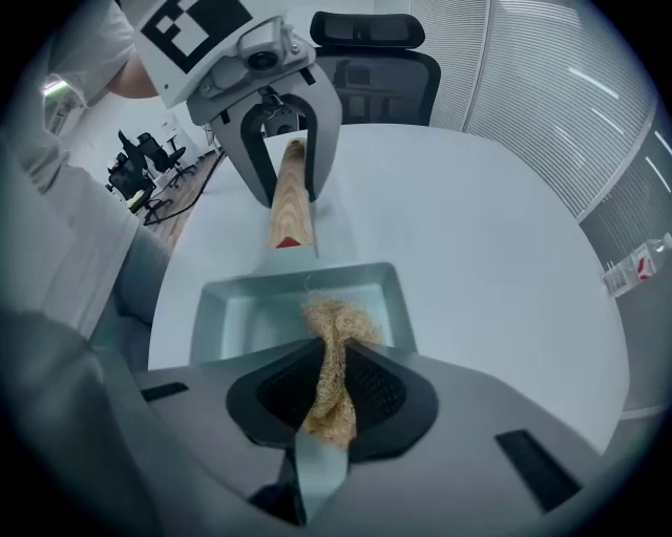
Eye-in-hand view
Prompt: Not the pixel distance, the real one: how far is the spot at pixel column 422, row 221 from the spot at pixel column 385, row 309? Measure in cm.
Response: 11.6 cm

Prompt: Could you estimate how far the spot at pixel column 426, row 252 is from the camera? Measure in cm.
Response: 15.2 cm

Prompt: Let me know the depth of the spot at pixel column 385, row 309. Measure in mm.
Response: 125 mm

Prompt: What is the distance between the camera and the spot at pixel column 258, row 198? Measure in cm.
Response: 13.2 cm

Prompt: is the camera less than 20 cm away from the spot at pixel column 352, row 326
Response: yes

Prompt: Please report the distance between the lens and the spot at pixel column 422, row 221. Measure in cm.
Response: 17.2 cm

